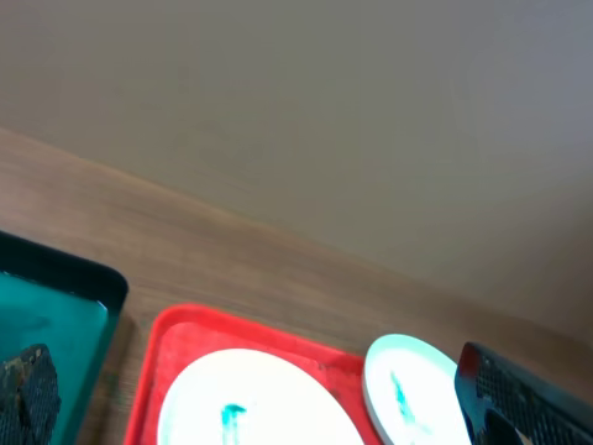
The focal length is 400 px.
how much distance between gripper fingers and the red tray at 195,331
A rough figure will do. ~0.32 m
